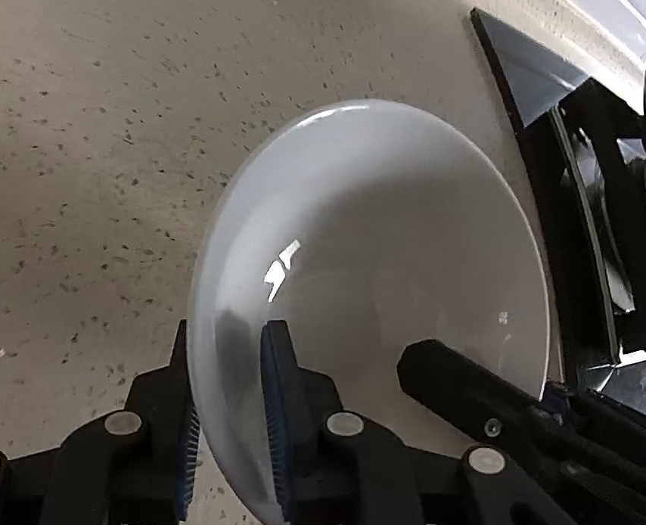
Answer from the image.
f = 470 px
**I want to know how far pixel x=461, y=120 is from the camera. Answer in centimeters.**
28.7 centimetres.

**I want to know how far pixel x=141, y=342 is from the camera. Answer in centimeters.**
15.5 centimetres.

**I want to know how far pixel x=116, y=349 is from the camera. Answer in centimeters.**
15.0 centimetres.

